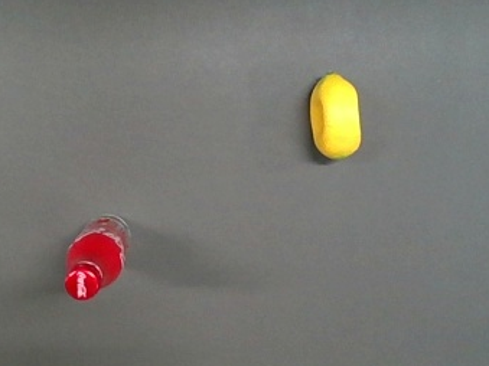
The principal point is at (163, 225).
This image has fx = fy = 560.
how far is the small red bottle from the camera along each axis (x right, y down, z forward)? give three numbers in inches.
(-2.3, 1.2, 18.6)
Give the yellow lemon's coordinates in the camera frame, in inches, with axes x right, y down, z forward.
(6.7, -4.3, 21.6)
